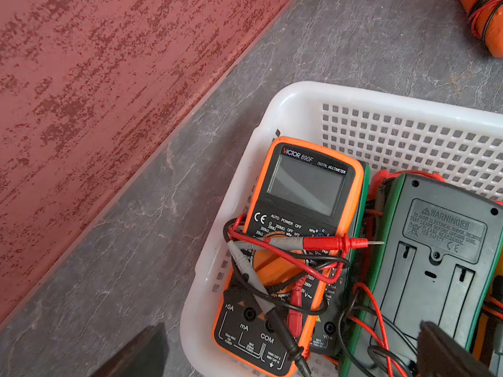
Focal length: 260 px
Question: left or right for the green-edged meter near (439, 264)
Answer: right

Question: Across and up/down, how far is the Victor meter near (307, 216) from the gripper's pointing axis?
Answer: right by 0.013 m and down by 0.021 m

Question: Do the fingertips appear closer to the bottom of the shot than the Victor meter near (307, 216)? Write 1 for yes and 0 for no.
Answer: 1

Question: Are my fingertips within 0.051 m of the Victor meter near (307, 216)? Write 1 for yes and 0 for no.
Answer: 0

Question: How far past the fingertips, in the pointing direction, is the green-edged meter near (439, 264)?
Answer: 0.091 m

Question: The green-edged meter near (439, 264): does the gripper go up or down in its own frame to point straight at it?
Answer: down

